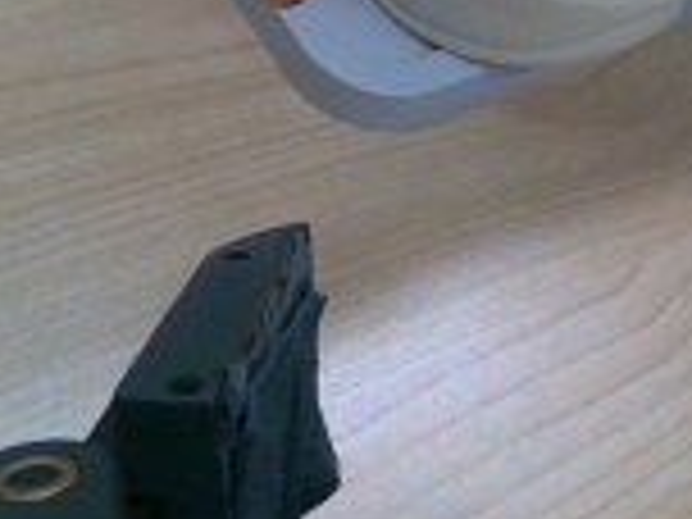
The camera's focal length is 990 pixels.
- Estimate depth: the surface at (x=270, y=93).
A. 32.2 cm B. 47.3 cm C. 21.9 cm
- C
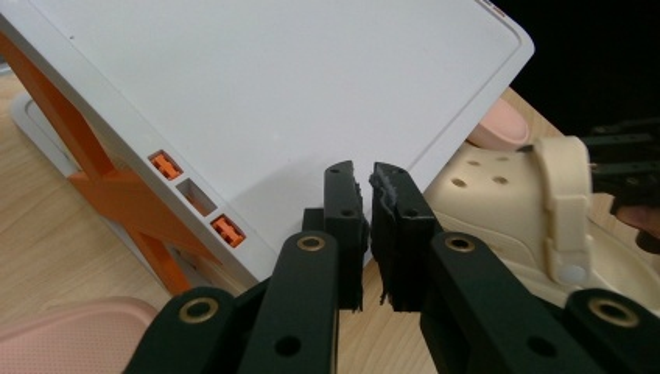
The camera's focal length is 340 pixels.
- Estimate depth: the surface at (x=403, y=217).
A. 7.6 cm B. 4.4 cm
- A
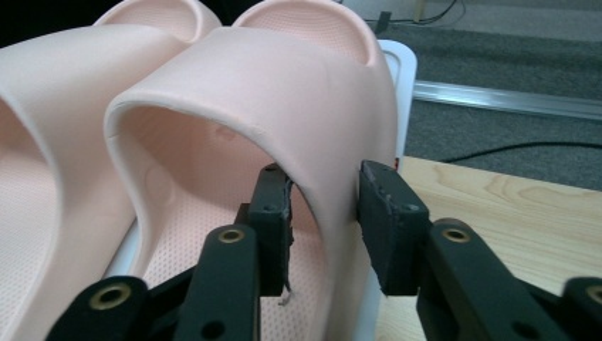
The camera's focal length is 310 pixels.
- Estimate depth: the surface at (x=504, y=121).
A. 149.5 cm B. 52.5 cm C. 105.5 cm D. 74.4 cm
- C
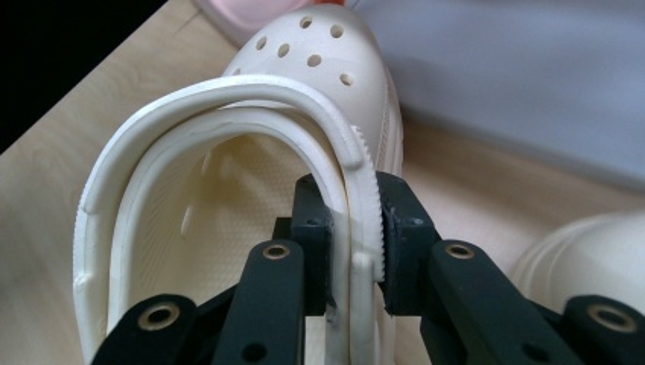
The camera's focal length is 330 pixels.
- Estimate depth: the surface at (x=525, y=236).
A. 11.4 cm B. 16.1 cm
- B
